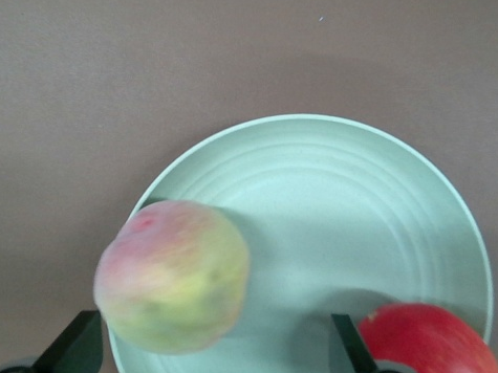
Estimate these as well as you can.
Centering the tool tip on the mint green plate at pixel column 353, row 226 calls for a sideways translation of 8.0 centimeters to the right.
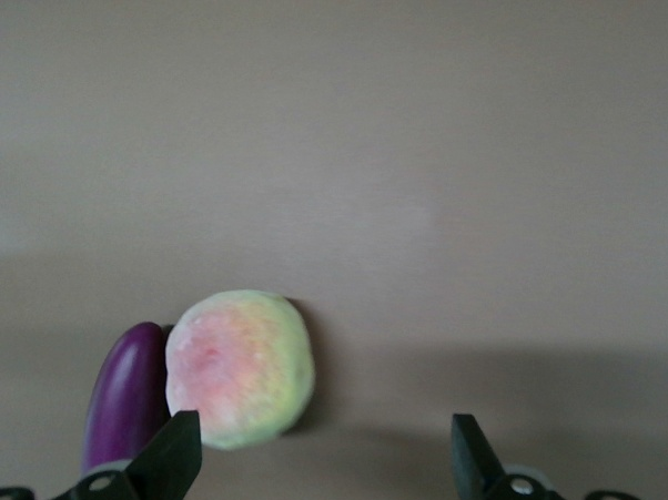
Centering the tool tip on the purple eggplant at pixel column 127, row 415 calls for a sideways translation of 11.3 centimeters to the left.
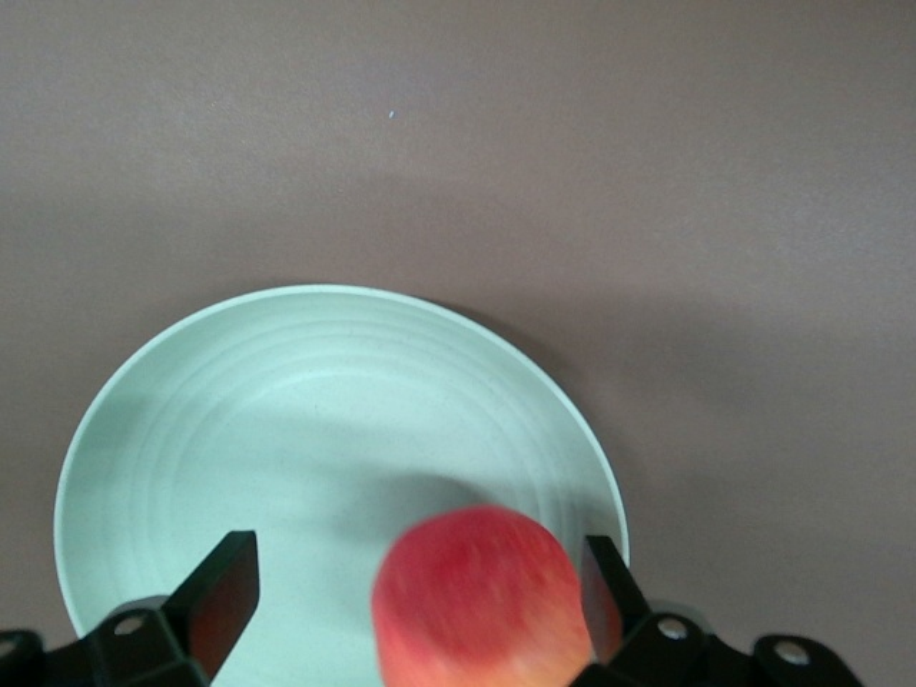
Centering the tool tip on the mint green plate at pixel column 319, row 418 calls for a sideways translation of 4.6 centimeters to the left.
